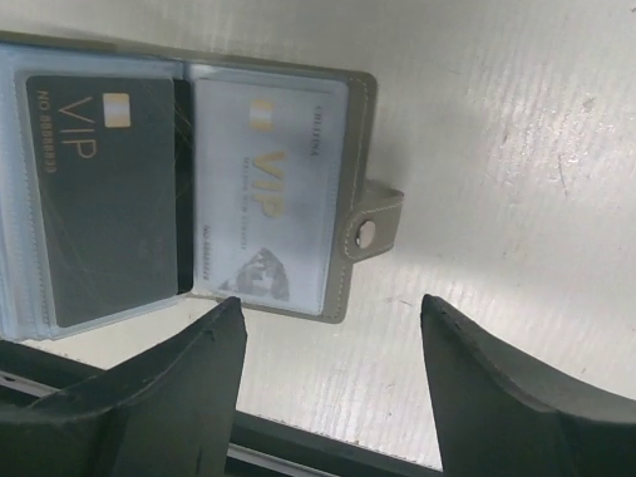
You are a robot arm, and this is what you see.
Is it the spot at <148, 402> or the dark card at <111, 200> that's farther from the camera? Tell me briefly.
Answer:
That would be the dark card at <111, 200>.
Could you estimate how far the pale card at <267, 193> is from the camera? Report lengths in meters. A rough figure will do. Tell me briefly.
Answer:
Depth: 0.19 m.
What depth would a depth sensor at the camera report for the spot at <536, 326>? Report lengths in meters. A rough figure will do. Tell me briefly.
Answer:
0.20 m from the camera.
how about the spot at <339, 257>, is it farther than 0.3 m from the camera
Write 1 for yes and 0 for no.
Answer:
0
Give me the direct distance from the dark card at <111, 200> to the spot at <279, 417>. Report lengths in meters. A rough figure will do. Tell me briefly.
Answer:
Straight line: 0.13 m.
